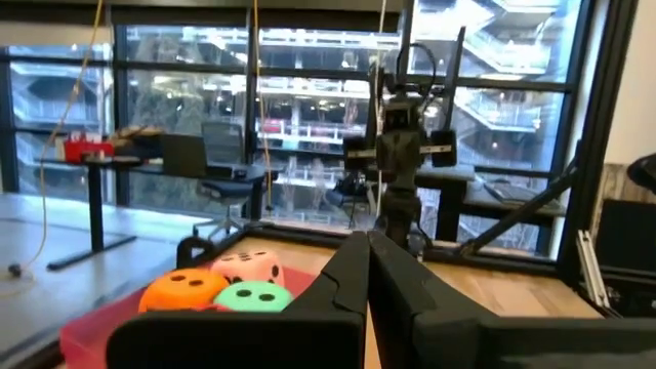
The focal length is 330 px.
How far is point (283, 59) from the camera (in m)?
2.67
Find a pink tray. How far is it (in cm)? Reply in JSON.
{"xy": [85, 333], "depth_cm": 31.6}
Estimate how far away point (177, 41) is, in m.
2.82
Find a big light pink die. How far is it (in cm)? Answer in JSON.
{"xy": [249, 265], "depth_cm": 39.9}
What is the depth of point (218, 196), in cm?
246.3
